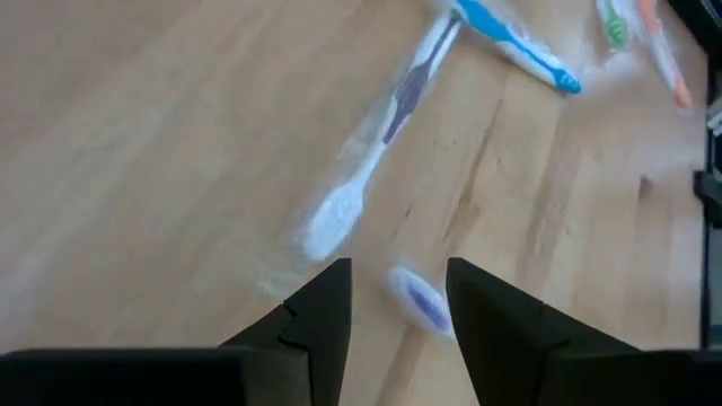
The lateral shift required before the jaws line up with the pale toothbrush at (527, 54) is 91 mm to the right.
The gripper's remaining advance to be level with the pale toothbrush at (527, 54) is 148 mm.
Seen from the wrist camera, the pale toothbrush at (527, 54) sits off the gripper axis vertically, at 67 mm up.
